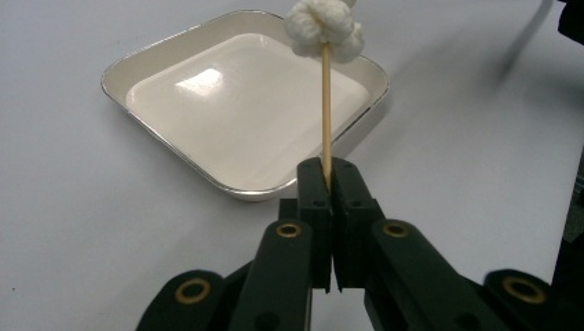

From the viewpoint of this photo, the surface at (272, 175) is 0.169 m away.
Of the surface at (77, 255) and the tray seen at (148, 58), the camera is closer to the surface at (77, 255).
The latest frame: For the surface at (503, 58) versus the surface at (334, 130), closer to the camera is the surface at (334, 130).
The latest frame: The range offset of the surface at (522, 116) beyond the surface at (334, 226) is 0.139 m.
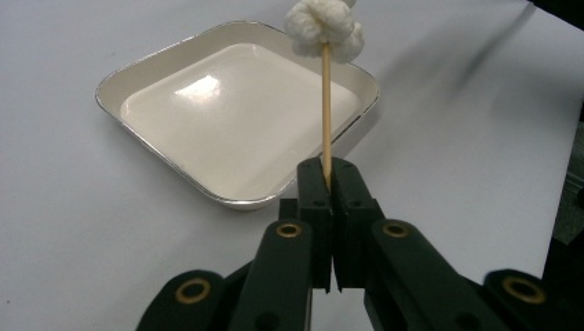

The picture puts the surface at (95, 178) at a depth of 0.168 m.
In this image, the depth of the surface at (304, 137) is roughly 0.198 m.
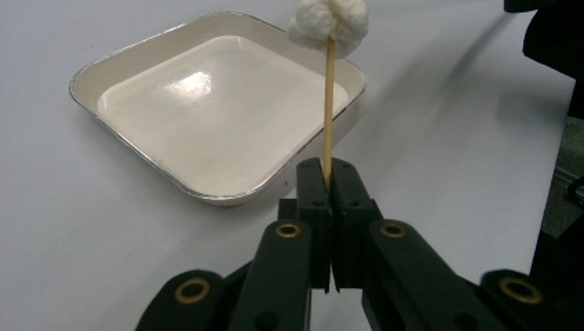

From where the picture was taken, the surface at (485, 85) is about 0.248 m away.
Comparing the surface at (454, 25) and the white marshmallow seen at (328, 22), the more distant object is the surface at (454, 25).
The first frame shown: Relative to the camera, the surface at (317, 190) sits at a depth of 0.086 m.
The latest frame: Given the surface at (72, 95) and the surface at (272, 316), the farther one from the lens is the surface at (72, 95).
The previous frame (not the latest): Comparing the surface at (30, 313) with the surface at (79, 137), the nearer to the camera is the surface at (30, 313).
